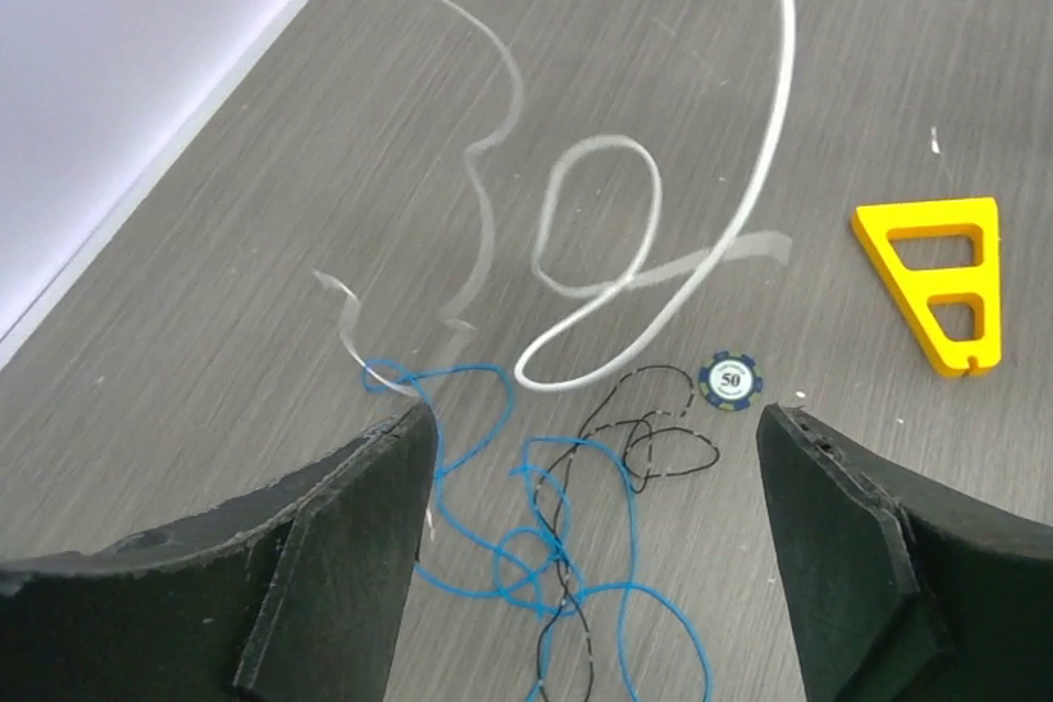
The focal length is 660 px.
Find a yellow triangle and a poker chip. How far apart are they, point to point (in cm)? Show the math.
Yellow triangle: pixel (949, 286), depth ≈ 42.7 cm
Poker chip: pixel (730, 377), depth ≈ 42.1 cm
Difference in the image plane ≈ 15.6 cm
Depth difference = 42.7 - 42.1 = 0.6 cm
Straight-line distance = √(difference in the image plane² + depth difference²) = √(15.6² + 0.6²) = 15.6 cm
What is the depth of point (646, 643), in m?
0.362
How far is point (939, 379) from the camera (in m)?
0.417
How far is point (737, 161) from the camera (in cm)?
49.6
